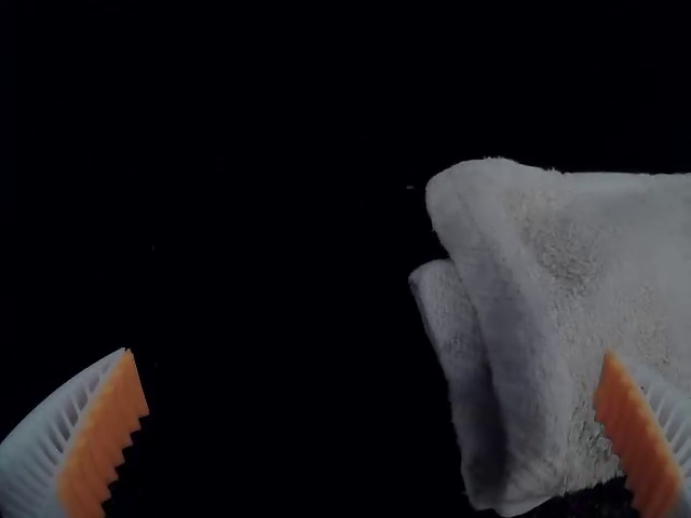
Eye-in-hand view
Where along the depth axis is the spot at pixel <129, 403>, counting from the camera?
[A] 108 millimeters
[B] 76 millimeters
[A]
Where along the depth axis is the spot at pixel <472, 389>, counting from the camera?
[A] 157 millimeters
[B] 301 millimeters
[A]
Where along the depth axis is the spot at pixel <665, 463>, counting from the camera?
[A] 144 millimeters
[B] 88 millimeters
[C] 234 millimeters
[B]
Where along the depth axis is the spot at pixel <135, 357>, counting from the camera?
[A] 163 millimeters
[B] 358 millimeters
[A]
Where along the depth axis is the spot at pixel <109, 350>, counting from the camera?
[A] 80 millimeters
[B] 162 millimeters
[B]
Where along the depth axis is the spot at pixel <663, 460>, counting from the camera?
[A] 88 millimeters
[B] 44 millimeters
[A]
